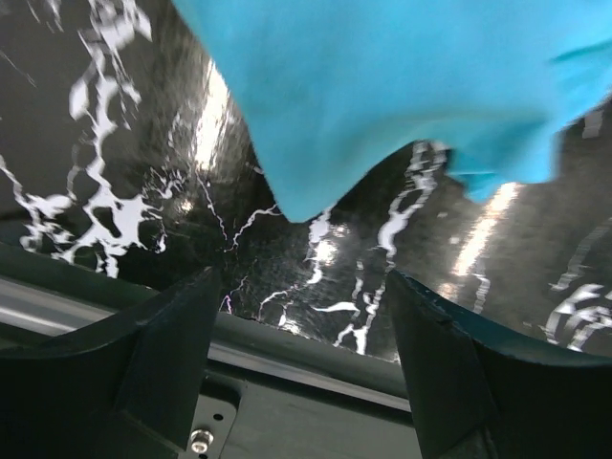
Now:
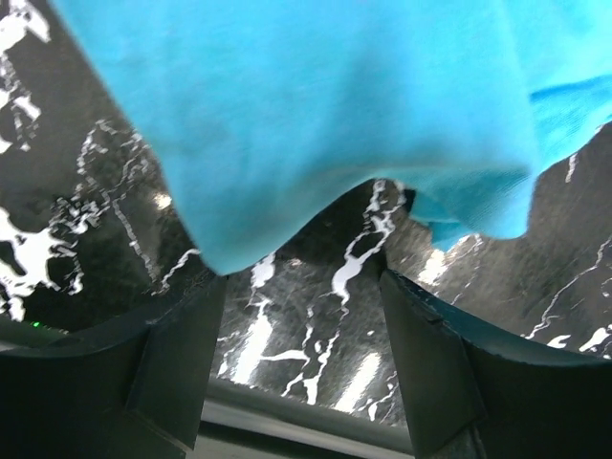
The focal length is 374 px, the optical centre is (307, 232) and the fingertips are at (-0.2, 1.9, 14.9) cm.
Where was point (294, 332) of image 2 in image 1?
[345, 285]
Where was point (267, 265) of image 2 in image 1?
[322, 222]
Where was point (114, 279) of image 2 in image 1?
[192, 239]
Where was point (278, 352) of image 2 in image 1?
[331, 304]
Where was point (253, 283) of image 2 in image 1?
[311, 239]
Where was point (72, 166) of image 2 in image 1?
[164, 141]
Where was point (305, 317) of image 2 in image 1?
[355, 270]
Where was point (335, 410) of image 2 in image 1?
[381, 360]
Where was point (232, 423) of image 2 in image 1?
[287, 376]
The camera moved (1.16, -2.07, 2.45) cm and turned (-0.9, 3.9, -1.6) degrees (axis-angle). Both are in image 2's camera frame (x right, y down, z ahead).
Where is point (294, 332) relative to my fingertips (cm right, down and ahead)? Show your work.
Match in image 1: (345, 285)
Lens distortion: small
Without the rotation = (345, 285) rotated by (0.9, -3.9, 1.6) degrees = (318, 279)
Parallax in y = 279 - 332 = -53 px
Pixels from centre = 279 - 232 = 47 px
Depth = (focal length * move down - pixels from centre * move ahead) / parallax = (374 * (-2.07) - 47 * 2.45) / (-53) = (-774.18 - 115.15) / (-53) = -889.33 / (-53) = 16.8 cm
Right of the camera = (x - centre x) * depth / focal length = (294 - 307) * 16.8 / 374 = -0.6 cm
Down from the camera = (y - centre y) * depth / focal length = (332 - 232) * 16.8 / 374 = 4.5 cm
From the fingertips = (right, down, depth) - fingertips = (-0.6, 4.5, 16.8) - (-0.2, 1.9, 14.9) = (-0.4, 2.6, 1.9) cm
If I closed now, would that point be between the fingertips? no
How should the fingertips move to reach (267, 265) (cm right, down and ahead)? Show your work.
Match in image 1: (322, 222)
Lens distortion: small
Without the rotation = (322, 222) rotated by (0.9, -3.9, 1.6) degrees = (297, 216)
Parallax in y = 216 - 265 = -49 px
Pixels from centre = 216 - 232 = -16 px
Depth = (focal length * move down - pixels from centre * move ahead) / parallax = (374 * (-2.07) - (-16) * 2.45) / (-49) = (-774.18 - (-39.2)) / (-49) = -734.98 / (-49) = 15.0 cm
Right of the camera = (x - centre x) * depth / focal length = (267 - 307) * 15.0 / 374 = -1.6 cm
Down from the camera = (y - centre y) * depth / focal length = (265 - 232) * 15.0 / 374 = 1.3 cm
From the fingertips = (right, down, depth) - fingertips = (-1.6, 1.3, 15.0) - (-0.2, 1.9, 14.9) = (-1.4, -0.6, 0.1) cm
If I closed now, would that point be between the fingertips? maybe
